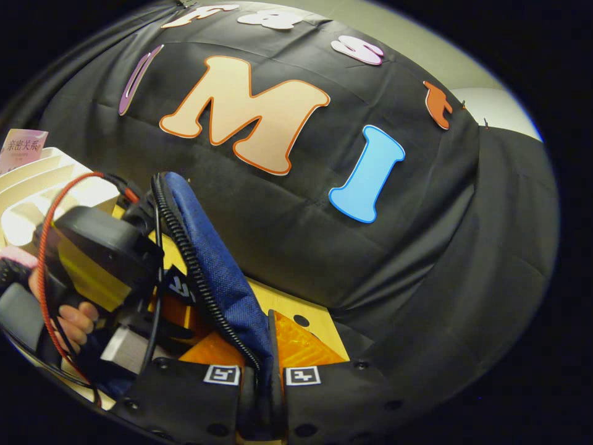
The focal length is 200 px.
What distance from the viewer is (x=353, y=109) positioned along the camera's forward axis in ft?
1.45

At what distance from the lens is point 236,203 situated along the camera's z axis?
47.8 centimetres

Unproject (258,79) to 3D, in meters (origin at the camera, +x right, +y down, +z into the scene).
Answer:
(-0.075, -0.415, 0.369)

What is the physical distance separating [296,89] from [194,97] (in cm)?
26.4

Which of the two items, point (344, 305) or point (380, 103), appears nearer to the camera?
point (380, 103)

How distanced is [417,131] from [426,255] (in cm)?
49.3

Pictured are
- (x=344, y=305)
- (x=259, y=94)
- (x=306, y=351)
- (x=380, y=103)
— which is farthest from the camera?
(x=344, y=305)

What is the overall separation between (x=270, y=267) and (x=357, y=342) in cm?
53.8

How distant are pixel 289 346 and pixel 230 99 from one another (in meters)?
0.54

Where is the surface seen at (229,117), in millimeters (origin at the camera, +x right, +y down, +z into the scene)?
(-152, -293, 398)

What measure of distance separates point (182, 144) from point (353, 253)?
587mm

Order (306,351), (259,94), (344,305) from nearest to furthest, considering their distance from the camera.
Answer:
(306,351) → (259,94) → (344,305)

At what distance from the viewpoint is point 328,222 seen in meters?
0.52

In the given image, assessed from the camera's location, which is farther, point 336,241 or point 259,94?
point 336,241

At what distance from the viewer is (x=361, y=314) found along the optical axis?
2.158 ft

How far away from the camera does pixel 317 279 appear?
58.0cm

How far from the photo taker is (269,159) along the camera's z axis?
1.477ft

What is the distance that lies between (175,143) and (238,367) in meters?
0.55

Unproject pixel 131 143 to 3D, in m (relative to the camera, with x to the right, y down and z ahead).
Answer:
(-0.474, -0.277, 0.383)

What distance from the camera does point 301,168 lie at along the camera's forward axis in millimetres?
470

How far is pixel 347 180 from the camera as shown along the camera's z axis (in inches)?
19.58

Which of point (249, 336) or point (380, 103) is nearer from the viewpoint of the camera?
point (249, 336)

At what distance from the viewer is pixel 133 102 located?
0.33 m
